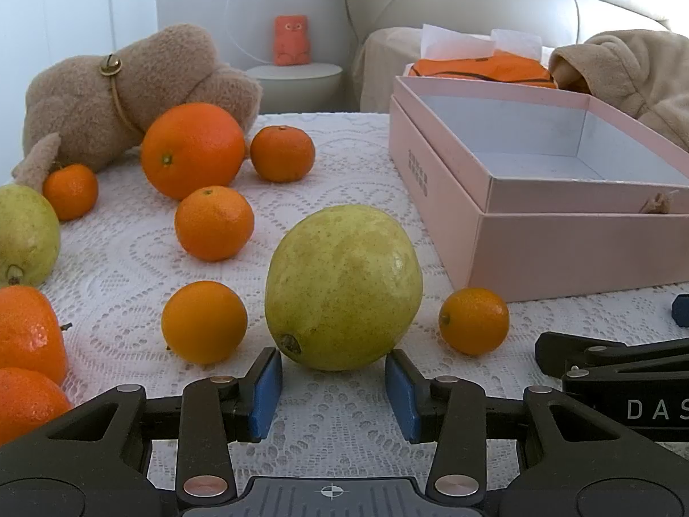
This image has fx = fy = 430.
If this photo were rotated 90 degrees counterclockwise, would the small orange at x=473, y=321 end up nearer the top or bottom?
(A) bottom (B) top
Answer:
B
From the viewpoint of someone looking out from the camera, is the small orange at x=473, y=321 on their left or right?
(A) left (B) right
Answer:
B
